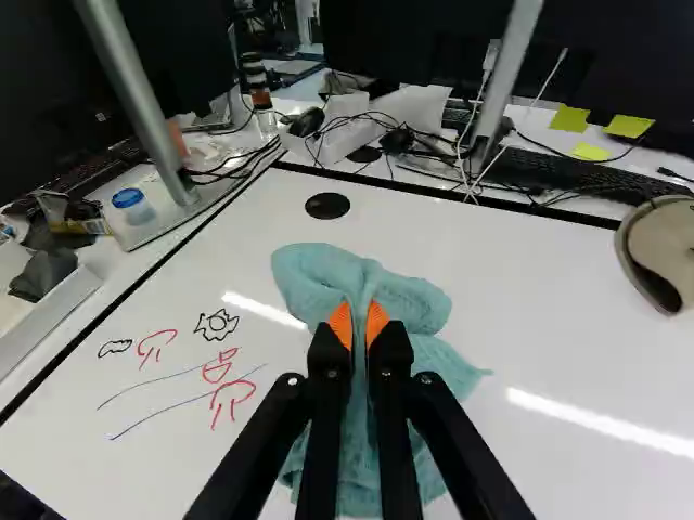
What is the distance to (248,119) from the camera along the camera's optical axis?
84.7 centimetres

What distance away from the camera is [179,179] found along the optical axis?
0.535 m

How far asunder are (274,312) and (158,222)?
15.45 inches

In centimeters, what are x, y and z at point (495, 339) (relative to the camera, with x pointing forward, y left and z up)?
(32.7, -17.5, -8.9)

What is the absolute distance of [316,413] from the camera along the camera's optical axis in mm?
107

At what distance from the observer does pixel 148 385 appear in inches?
11.35

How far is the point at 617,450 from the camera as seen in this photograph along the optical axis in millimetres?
246

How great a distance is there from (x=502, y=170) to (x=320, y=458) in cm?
61.4

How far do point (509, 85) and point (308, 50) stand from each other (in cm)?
619.0

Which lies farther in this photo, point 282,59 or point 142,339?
point 282,59

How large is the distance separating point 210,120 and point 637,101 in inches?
42.89

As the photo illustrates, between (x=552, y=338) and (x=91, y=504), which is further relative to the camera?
(x=552, y=338)

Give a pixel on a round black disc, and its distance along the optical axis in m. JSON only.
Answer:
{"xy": [330, 206], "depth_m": 0.512}

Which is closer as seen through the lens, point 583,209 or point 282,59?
point 583,209

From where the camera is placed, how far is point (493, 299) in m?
0.366

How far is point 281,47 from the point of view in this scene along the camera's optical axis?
471.6cm

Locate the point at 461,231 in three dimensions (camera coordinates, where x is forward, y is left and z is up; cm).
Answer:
(46.1, -18.7, 6.8)

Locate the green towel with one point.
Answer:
(444,363)

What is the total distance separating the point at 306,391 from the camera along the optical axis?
12.0 cm
